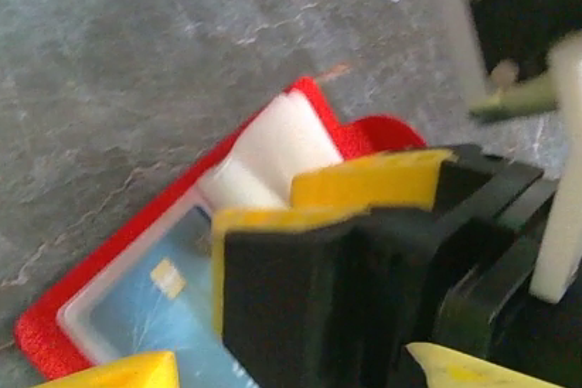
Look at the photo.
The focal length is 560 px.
Suppose the picture is rotated 180 degrees. Which side of the gripper would the light blue credit card near <153, 323> then be on, right or left? right
A crop window starts centred on the image; to bring it closer to the light blue credit card near <153, 323>, should it slide left or right? left
